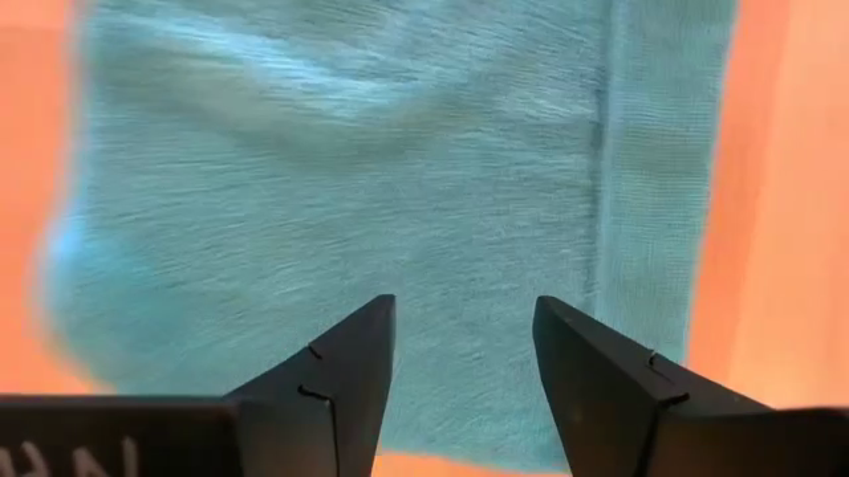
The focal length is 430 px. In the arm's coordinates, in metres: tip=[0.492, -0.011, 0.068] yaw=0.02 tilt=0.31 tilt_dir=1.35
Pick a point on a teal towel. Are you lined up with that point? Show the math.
Teal towel: at (441, 153)
Where the gripper would land: (440, 281)
Gap right in the image ≈ 0.000 m
Gap up in the image ≈ 0.052 m
Image right, in the arm's axes = (cos(yaw), sin(yaw)) = (cos(0.02), sin(0.02)) = (1.000, 0.020)
Image up, in the arm's axes = (-sin(yaw), cos(yaw)) = (-0.020, 1.000)
Move = gap right · image right + gap up · image up = 0.000 · (1.000, 0.020) + 0.052 · (-0.020, 1.000) = (-0.001, 0.052) m
Goal = tip + move = (0.492, -0.011) + (-0.001, 0.052) = (0.491, 0.041) m
Length of the move = √((-0.001)² + 0.052²) = 0.052 m
Lined up (within 0.02 m)? 0.052 ≥ 0.02, so no
